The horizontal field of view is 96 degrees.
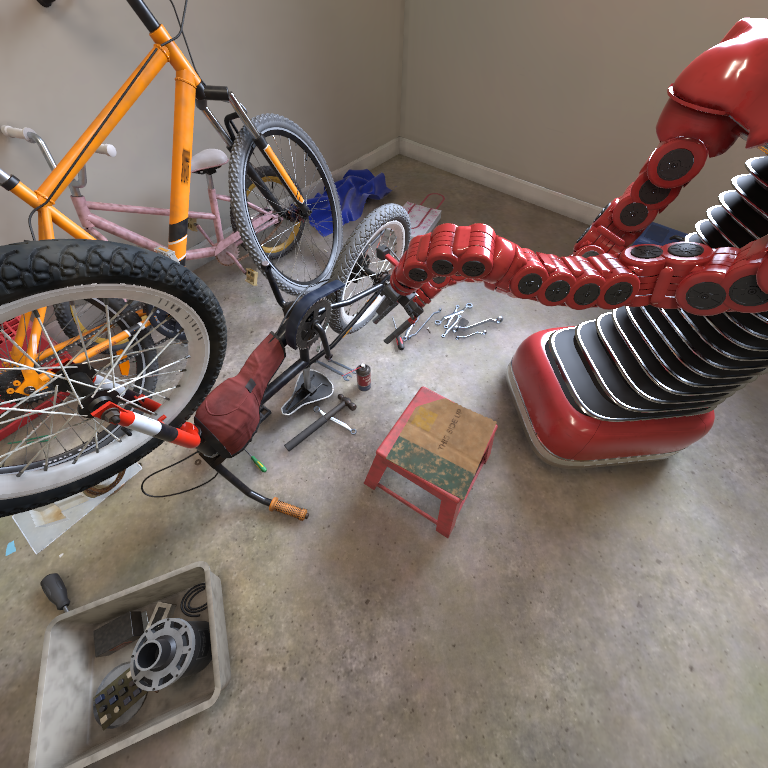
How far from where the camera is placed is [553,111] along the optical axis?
5.664ft

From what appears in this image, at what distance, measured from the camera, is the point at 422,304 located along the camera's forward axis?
1014 millimetres

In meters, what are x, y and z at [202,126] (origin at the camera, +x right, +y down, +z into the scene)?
(-0.744, -1.055, 1.411)

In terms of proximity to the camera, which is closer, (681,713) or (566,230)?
(681,713)

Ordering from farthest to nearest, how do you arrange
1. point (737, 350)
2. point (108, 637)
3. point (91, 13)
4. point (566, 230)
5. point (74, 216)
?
1. point (566, 230)
2. point (74, 216)
3. point (91, 13)
4. point (108, 637)
5. point (737, 350)

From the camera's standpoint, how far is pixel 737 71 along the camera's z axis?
1.854ft

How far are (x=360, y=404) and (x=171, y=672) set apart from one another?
2.779 ft

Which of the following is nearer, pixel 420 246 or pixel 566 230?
pixel 420 246

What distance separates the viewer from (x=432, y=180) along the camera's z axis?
7.237 feet

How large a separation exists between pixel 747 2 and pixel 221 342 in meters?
2.073

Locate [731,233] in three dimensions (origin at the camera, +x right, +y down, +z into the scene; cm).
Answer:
(75.3, -32.6, 74.6)

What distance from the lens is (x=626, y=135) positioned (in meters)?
1.611

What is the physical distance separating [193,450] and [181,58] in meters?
1.134

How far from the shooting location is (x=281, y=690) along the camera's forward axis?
0.832 m

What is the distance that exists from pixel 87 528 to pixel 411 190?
2238 millimetres

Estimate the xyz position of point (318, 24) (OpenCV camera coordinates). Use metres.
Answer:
(-0.295, -1.619, 1.550)

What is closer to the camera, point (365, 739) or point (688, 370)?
point (365, 739)

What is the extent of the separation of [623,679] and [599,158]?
211.8 cm

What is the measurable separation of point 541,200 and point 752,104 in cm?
163.8

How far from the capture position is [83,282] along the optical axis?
38.3 centimetres

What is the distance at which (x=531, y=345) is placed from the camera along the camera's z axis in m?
1.155

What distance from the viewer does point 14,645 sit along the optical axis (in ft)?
2.876

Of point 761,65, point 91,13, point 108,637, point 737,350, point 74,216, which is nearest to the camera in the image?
point 761,65
